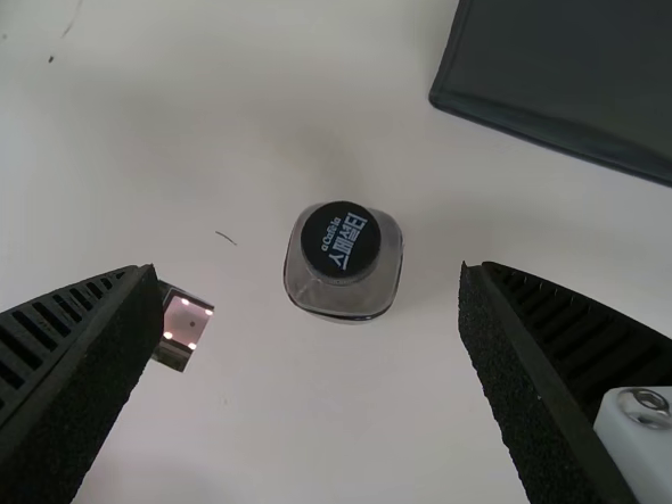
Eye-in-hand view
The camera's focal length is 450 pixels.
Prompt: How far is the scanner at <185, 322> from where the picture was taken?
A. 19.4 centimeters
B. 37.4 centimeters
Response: B

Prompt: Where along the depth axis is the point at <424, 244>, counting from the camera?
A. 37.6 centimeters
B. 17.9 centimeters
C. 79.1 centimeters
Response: A

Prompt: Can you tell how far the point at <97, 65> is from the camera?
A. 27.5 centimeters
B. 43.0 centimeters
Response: B

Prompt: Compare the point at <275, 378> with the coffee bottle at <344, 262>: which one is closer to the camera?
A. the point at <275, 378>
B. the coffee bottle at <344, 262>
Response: B

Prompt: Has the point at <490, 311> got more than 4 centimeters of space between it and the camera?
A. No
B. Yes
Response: B

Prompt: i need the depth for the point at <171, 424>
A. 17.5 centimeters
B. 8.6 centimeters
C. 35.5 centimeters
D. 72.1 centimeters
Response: C

